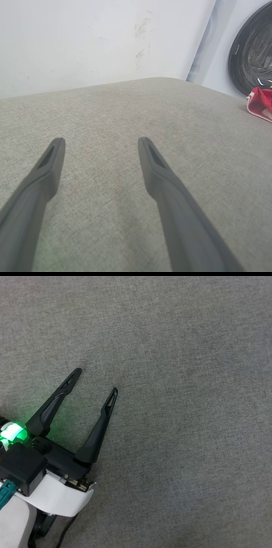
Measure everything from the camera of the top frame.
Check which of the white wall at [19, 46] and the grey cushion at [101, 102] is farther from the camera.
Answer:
the white wall
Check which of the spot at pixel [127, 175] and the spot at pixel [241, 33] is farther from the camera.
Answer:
the spot at pixel [241, 33]
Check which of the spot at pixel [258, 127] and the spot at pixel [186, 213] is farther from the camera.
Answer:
the spot at pixel [258, 127]
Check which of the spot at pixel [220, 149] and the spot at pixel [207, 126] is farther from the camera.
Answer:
the spot at pixel [207, 126]
